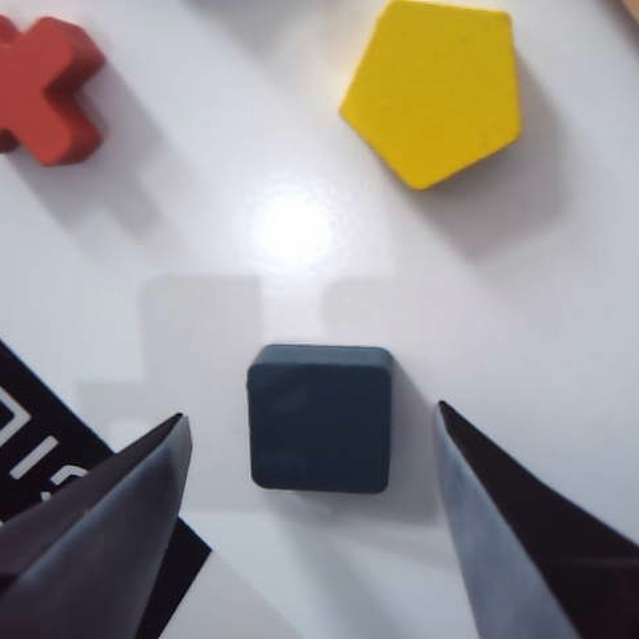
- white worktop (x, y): (x=294, y=222)
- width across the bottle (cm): not in frame
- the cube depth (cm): 13.5
